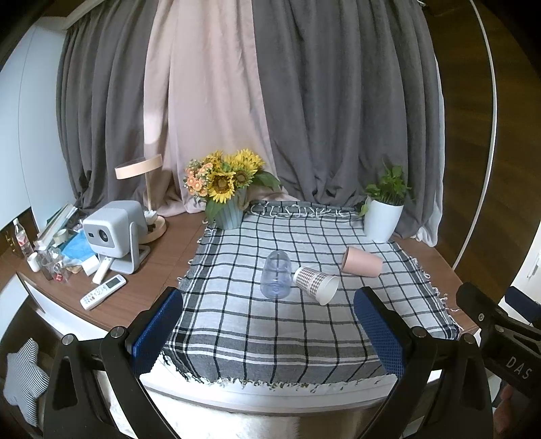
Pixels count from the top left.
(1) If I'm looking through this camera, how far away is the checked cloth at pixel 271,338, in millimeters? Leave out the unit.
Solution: 374
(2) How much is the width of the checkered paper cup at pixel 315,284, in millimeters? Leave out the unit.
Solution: 59
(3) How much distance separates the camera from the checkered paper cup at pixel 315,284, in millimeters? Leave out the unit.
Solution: 436
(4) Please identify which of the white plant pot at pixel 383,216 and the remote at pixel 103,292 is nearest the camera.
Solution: remote
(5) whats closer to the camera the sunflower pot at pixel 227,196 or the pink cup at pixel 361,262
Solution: pink cup
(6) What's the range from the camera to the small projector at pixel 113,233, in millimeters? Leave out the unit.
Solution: 425
